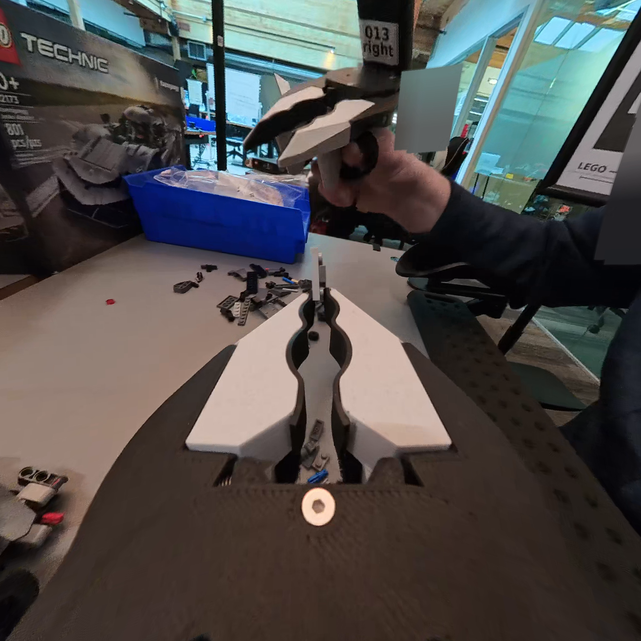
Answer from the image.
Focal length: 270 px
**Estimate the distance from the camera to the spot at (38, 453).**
0.183 meters.

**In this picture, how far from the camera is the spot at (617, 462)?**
0.229 meters.

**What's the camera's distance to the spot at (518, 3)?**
2.967 meters.

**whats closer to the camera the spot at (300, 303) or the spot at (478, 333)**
The spot at (300, 303).

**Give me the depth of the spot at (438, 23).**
4.944 meters.

